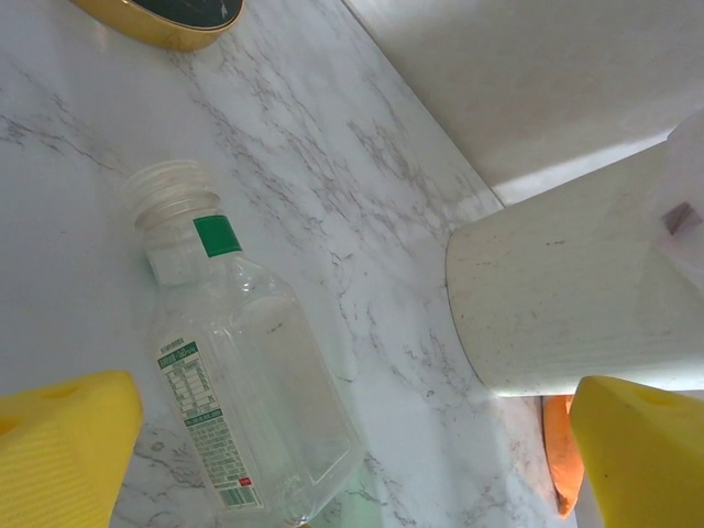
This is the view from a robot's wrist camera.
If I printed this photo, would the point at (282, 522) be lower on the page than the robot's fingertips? Yes.
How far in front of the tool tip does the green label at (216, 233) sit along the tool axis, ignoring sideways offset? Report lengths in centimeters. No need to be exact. 10 cm.
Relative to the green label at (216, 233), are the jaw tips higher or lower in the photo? Lower.
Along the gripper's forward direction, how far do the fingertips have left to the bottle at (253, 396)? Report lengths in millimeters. 53 mm.
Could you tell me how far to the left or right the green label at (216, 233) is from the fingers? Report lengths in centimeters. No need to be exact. 6 cm left.
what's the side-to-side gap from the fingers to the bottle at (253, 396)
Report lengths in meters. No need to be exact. 0.04 m left.
